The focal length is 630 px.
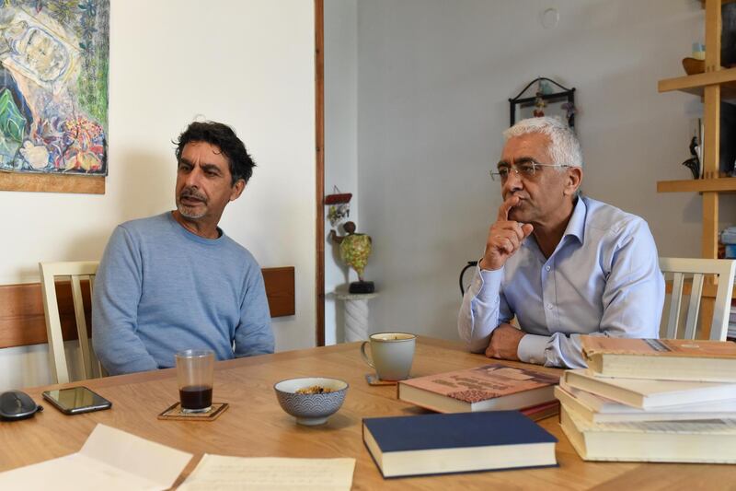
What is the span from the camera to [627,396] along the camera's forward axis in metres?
0.81

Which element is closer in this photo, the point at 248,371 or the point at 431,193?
the point at 248,371

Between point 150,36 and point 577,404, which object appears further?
point 150,36

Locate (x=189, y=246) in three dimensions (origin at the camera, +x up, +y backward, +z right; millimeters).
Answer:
(-3, -1986, -562)

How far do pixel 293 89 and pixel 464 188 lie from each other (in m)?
1.41

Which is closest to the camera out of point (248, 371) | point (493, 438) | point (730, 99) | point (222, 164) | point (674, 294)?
point (493, 438)

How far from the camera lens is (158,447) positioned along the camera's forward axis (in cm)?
82

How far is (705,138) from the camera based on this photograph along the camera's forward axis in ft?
8.02

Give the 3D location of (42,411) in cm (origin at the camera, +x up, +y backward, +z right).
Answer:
(-28, -106, -55)

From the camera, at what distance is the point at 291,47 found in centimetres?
263

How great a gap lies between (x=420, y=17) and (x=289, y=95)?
1687 millimetres

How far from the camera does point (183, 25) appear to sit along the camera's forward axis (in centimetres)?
228

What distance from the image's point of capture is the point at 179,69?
2273 mm

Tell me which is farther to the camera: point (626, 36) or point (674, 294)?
point (626, 36)

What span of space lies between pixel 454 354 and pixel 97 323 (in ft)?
3.22

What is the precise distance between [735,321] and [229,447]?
2123 mm

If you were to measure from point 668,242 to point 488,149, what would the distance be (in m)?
1.12

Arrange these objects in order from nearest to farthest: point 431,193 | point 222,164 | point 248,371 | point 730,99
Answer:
point 248,371
point 222,164
point 730,99
point 431,193

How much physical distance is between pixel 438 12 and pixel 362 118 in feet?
2.86

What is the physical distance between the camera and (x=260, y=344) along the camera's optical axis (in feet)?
6.71

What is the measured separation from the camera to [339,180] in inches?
168

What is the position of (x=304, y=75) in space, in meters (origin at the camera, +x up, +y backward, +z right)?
(0.73, -2.68, -0.27)

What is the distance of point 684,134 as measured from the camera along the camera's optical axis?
9.21 feet
